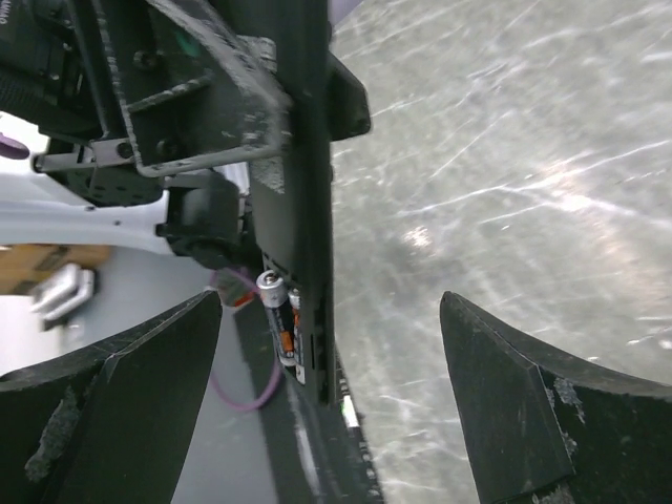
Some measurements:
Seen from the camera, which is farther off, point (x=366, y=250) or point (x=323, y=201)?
point (x=366, y=250)
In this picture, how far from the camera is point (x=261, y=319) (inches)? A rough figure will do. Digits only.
19
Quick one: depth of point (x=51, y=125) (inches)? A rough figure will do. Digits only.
9
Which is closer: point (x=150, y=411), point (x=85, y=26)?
point (x=150, y=411)
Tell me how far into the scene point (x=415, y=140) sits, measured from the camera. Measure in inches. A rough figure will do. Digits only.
17
